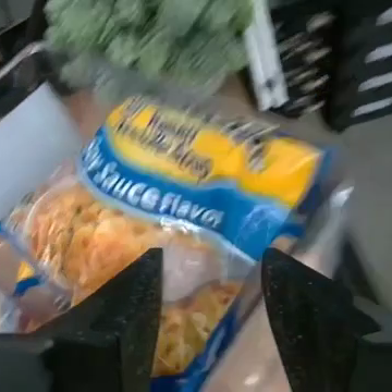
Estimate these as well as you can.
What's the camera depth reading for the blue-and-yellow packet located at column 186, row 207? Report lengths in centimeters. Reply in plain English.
Measured from the camera, the blue-and-yellow packet located at column 186, row 207 is 14 cm away.
